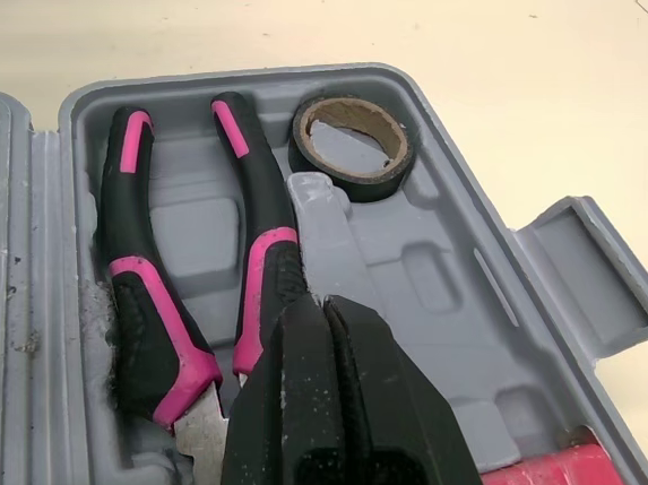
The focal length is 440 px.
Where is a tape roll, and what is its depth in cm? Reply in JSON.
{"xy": [354, 113], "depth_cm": 15.6}
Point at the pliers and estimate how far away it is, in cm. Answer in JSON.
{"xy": [169, 378], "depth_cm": 9.5}
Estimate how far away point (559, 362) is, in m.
0.11
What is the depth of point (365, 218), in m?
0.14
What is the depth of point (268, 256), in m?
0.11
